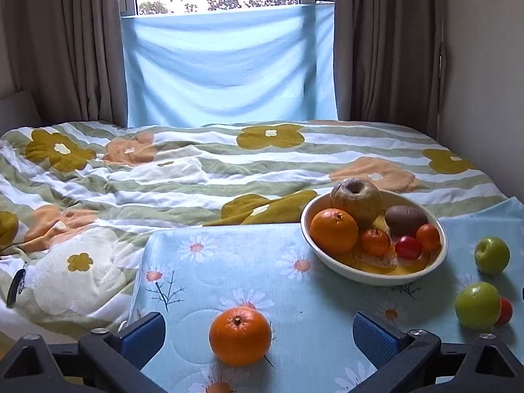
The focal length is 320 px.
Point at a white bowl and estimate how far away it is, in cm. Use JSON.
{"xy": [356, 274], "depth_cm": 32.6}
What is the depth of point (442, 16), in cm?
102.1
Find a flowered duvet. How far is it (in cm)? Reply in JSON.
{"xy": [179, 171], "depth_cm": 101.8}
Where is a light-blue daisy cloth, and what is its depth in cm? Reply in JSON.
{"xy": [222, 264], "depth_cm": 40.0}
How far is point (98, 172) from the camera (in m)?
1.033
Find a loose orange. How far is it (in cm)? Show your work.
Location: (239, 336)
Endpoints: (212, 350), (268, 322)
Apparent size = √((268 − 212)² + (350 − 322)²) = 63 px
Real size ≈ 5.7 cm
Distance from the camera = focal length × real size ÷ apparent size = 320 × 5.7 ÷ 63 = 29.0 cm
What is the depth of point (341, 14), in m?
1.135
